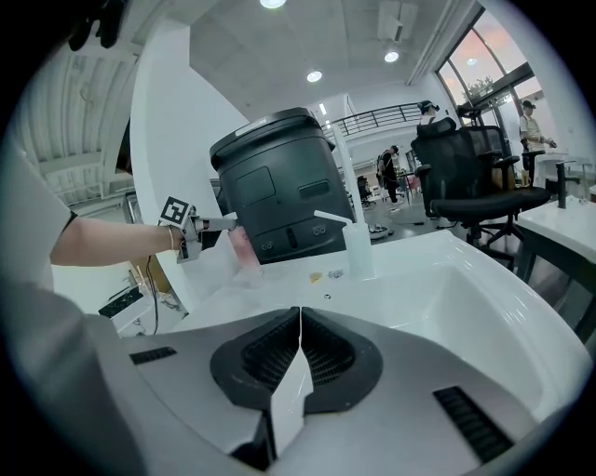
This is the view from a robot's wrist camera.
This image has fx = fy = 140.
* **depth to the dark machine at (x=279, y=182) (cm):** 52.7
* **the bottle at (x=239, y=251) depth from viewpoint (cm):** 38.3
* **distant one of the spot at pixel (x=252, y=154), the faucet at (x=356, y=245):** spot at pixel (x=252, y=154)
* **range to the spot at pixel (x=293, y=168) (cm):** 51.4
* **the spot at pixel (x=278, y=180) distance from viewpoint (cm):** 52.5
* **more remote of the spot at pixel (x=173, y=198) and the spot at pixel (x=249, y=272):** spot at pixel (x=249, y=272)
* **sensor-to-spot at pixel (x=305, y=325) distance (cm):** 9.4
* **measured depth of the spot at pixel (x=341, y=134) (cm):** 24.6
